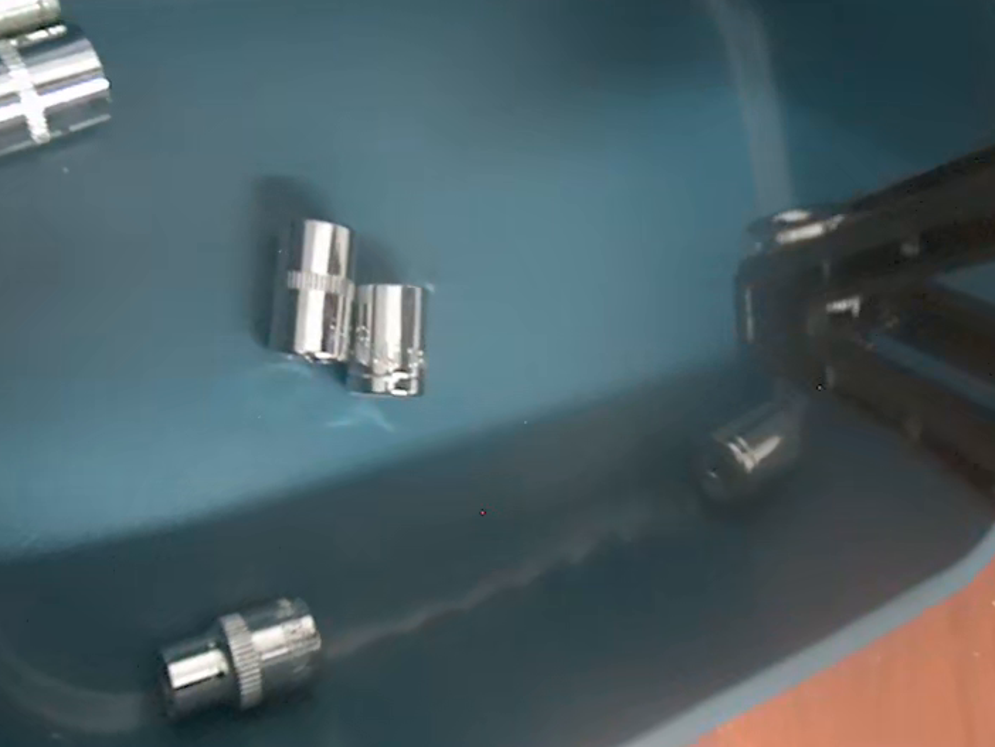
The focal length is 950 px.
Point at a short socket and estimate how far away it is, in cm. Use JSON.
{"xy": [389, 305], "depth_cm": 19.4}
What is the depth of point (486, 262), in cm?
21.9
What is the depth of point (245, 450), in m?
0.19
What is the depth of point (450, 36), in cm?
21.5
